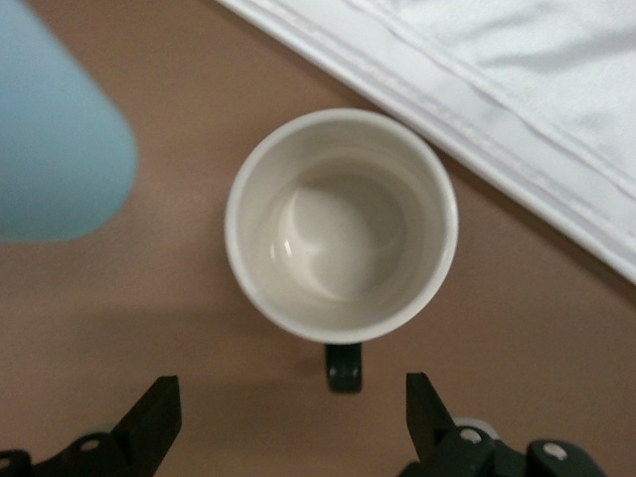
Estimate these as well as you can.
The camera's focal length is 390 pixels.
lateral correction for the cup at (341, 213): right
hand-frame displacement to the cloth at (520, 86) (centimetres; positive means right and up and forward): (13.8, 14.7, 9.4)
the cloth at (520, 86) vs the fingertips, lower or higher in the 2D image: higher
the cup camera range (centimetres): 23.1
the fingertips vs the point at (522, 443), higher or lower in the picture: higher
